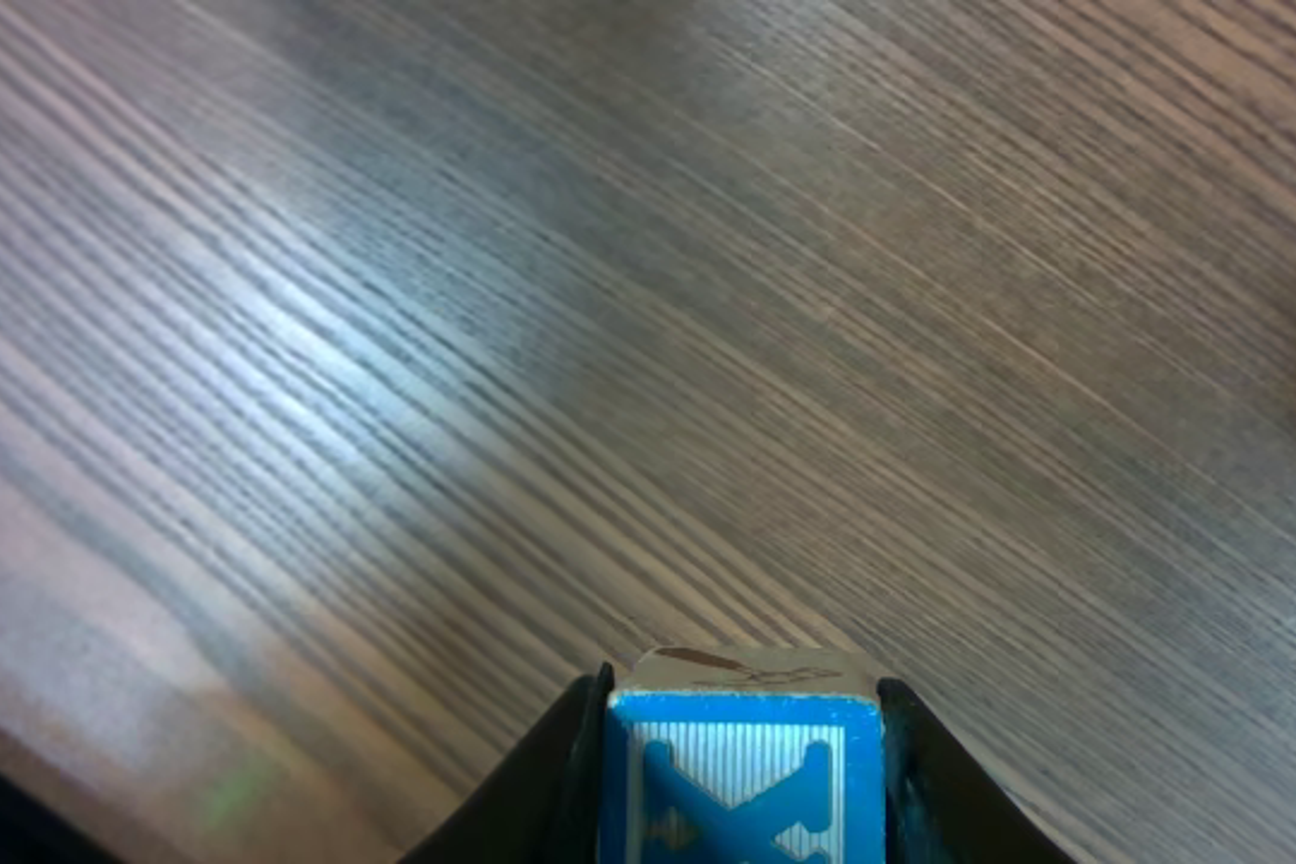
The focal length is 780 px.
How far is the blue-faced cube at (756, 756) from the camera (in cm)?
7.9
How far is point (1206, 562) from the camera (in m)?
0.16
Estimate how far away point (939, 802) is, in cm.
6.5
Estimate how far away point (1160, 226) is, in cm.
14.4
